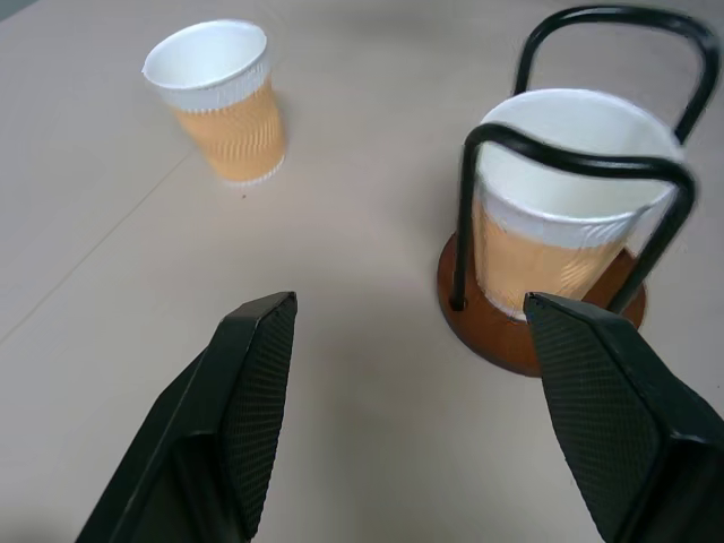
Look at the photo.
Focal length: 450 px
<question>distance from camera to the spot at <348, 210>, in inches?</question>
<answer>11.8 in</answer>
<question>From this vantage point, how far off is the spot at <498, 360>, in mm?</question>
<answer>219 mm</answer>
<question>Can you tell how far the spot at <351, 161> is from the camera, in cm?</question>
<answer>32.7 cm</answer>
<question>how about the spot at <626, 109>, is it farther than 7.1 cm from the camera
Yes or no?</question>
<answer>yes</answer>
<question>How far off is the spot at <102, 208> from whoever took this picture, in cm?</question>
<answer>33.3 cm</answer>
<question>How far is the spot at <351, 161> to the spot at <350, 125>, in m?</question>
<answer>0.042 m</answer>
